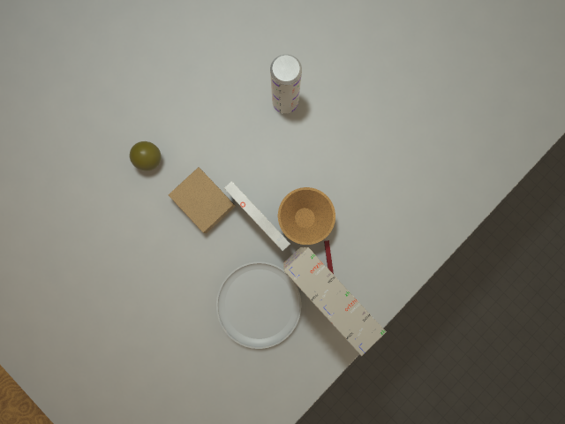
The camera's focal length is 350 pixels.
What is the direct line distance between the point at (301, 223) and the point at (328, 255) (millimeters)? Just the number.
82

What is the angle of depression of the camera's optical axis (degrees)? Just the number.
84

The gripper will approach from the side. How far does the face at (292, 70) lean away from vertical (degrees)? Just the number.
90

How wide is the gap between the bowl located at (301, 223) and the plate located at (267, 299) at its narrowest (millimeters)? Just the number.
67

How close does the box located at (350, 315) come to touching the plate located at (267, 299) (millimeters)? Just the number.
5

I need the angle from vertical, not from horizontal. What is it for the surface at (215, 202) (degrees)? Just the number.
90

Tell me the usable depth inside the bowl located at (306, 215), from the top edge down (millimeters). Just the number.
51

